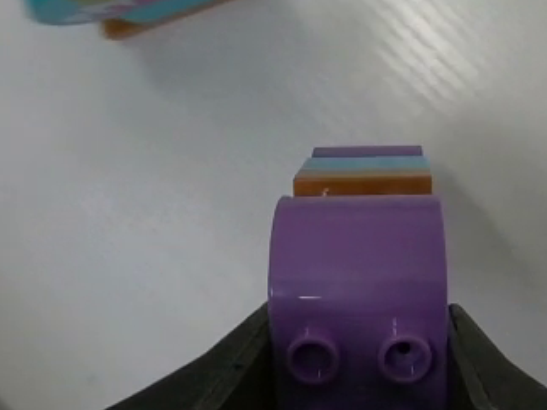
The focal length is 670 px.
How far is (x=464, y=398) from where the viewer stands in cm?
9.0

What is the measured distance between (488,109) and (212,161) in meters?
0.108

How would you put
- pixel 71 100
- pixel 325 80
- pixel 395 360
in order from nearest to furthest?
pixel 395 360, pixel 325 80, pixel 71 100

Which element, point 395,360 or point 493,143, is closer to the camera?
point 395,360

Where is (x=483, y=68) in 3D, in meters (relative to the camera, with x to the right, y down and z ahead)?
(0.076, -0.050, 0.236)

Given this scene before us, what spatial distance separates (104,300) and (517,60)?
0.628ft

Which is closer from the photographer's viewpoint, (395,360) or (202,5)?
(395,360)

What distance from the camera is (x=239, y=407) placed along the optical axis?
97mm

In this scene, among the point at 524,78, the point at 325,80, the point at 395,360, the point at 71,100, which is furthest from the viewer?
the point at 71,100

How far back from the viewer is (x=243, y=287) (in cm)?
27.2

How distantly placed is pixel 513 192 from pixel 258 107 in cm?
10.2

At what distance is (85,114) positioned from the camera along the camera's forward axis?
0.282 meters

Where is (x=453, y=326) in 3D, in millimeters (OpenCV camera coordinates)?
(33, 22, 119)

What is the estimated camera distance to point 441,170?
0.801 feet

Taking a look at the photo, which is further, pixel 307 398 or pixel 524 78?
pixel 524 78

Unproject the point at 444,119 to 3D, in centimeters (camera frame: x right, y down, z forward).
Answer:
(6.3, -3.2, 24.2)

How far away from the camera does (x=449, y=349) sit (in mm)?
108

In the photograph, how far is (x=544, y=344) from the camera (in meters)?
0.241

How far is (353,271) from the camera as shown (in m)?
0.115

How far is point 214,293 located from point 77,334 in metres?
0.064

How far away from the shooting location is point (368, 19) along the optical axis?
0.805ft

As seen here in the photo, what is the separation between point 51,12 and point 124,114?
0.064 m
